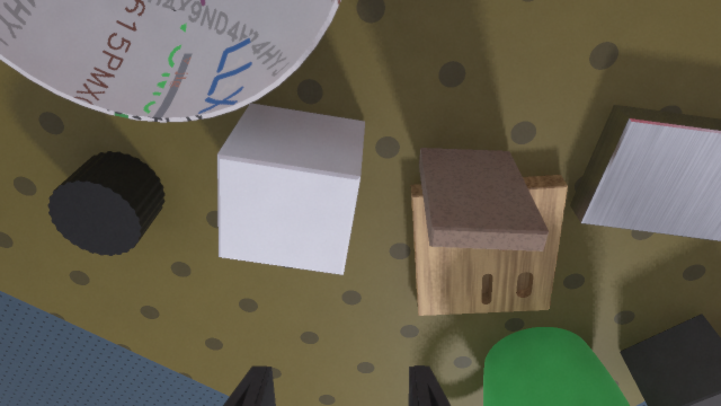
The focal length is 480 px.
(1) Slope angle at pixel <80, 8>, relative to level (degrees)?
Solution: 50°
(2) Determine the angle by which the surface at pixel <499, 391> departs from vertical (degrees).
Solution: 6°
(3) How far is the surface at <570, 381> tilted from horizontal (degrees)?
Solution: 86°
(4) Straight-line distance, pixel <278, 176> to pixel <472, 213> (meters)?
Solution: 0.07 metres
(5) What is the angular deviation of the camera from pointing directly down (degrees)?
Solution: 33°
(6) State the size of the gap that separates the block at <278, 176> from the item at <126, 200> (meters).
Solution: 0.04 metres
